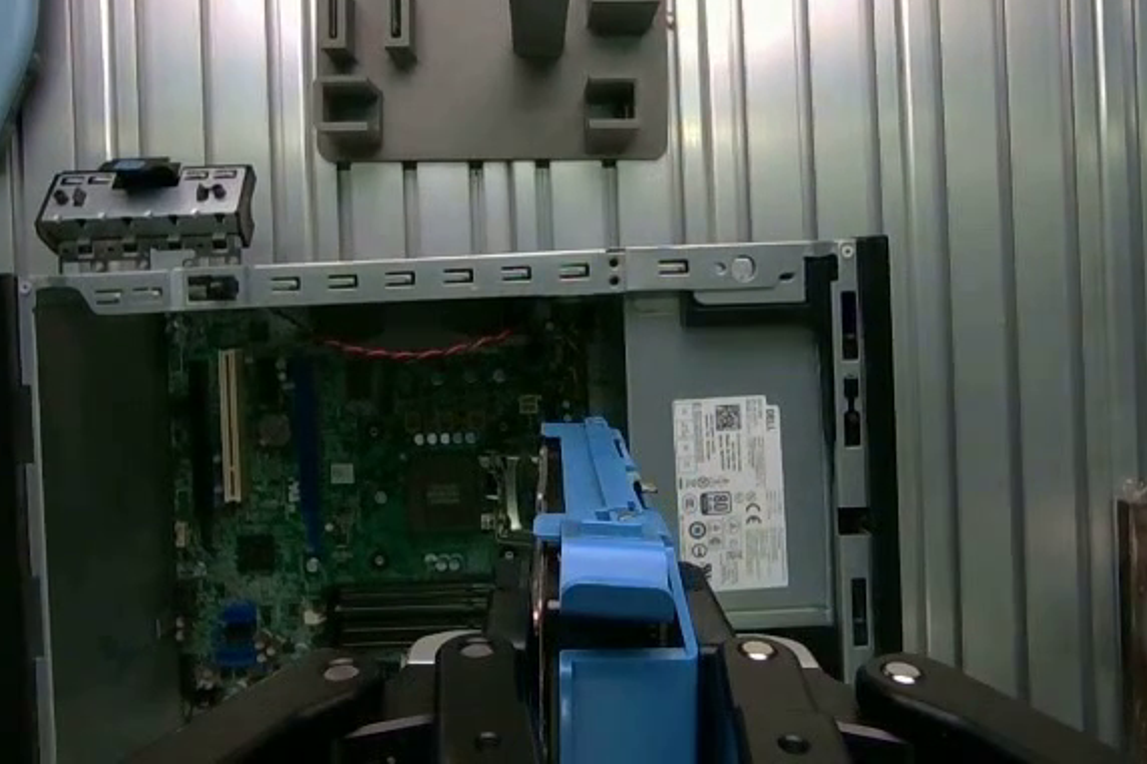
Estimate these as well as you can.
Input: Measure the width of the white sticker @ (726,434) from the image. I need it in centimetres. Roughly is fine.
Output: roughly 4 centimetres
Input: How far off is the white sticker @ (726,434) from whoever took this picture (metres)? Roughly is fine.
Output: 0.32 metres, roughly.
